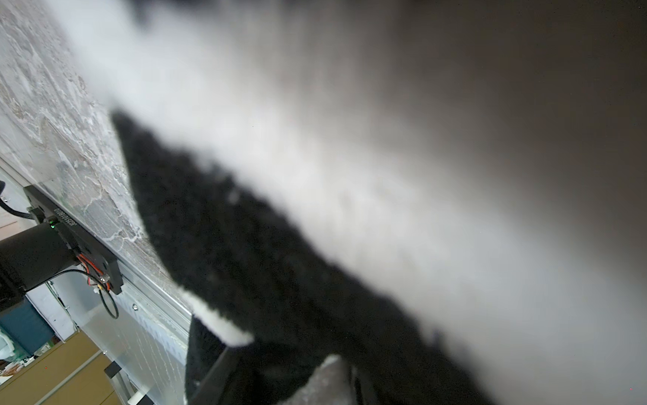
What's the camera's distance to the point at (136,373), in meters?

0.519 m

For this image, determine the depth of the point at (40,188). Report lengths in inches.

12.2 in

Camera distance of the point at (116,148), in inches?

7.0 in

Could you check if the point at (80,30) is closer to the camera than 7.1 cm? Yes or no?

No

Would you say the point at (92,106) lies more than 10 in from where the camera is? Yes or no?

No

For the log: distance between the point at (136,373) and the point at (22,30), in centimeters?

60.3 cm

